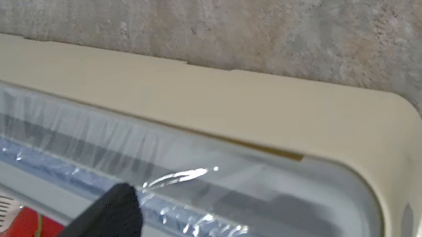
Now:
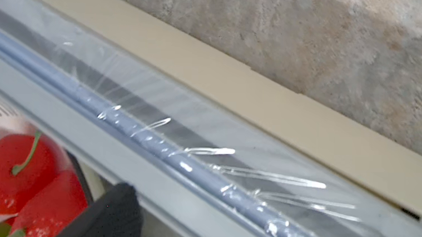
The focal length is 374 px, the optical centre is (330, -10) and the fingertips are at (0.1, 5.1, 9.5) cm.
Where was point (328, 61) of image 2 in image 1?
[277, 21]
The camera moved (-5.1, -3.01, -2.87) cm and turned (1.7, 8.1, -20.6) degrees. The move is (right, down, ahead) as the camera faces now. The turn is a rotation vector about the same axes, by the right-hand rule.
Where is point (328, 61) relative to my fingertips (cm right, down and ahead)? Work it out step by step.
Same point in image 1: (277, 21)
Lens distortion: small
Without the rotation = (277, 21) rotated by (-1.7, -8.1, 20.6) degrees = (213, 2)
Shift in x = 213 - 328 = -115 px
Pixels from centre = 213 - 330 = -117 px
Depth = (focal length * move right - pixels from centre * move ahead) / shift = (374 * (-5.1) - (-117) * (-2.87)) / (-115) = (-1907.4 - 335.79) / (-115) = -2243.19 / (-115) = 19.5 cm
Right of the camera ~ -0.1 cm
Down from the camera ~ 3.5 cm
From the fingertips = (right, down, depth) - fingertips = (-0.1, 3.5, 19.5) - (0.1, 5.1, 9.5) = (-0.2, -1.6, 10.0) cm
Between the fingers? no
